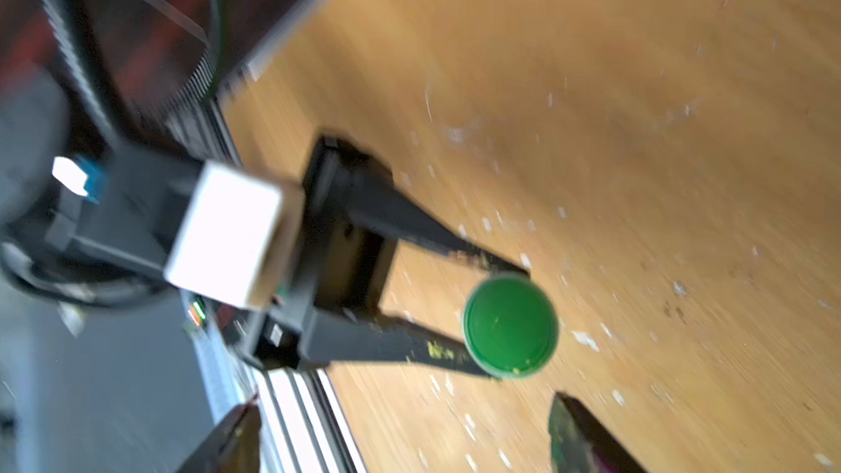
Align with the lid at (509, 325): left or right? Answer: right
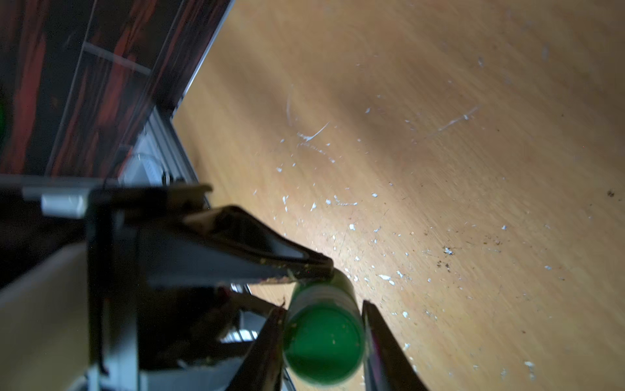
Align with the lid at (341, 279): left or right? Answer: right
